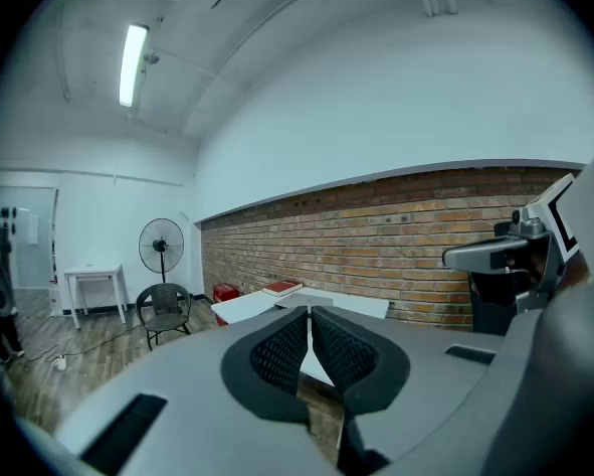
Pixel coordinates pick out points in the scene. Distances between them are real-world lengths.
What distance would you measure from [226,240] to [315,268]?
4.312ft

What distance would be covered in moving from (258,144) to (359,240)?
3.850 feet

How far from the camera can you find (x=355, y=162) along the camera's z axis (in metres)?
0.698

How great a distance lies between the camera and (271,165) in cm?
109.6

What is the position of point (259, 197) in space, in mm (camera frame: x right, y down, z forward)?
(-301, -322, 1183)

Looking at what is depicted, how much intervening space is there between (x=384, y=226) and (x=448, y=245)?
13.51 inches

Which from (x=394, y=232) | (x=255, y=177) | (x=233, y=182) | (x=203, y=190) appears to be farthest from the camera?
(x=203, y=190)

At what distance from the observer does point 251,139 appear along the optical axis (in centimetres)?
129.5

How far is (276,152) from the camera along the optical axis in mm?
1065

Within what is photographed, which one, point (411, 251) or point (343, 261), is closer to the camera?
point (411, 251)

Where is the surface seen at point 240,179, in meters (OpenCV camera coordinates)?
(-0.554, -0.566, 1.385)

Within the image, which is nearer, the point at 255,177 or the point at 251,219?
the point at 255,177

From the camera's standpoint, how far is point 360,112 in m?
0.652

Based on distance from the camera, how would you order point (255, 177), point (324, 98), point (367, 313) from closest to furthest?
point (367, 313)
point (324, 98)
point (255, 177)

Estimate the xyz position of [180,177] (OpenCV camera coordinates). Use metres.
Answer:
(-2.104, -1.062, 2.261)

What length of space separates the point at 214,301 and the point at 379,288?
6.060 feet

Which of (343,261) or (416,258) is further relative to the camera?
(343,261)

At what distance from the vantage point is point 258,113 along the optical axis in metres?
1.255

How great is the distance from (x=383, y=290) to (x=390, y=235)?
0.302m

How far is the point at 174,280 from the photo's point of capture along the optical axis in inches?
86.09

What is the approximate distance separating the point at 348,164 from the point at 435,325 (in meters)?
0.973

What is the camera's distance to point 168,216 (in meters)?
2.151

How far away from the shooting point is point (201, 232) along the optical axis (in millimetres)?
2509
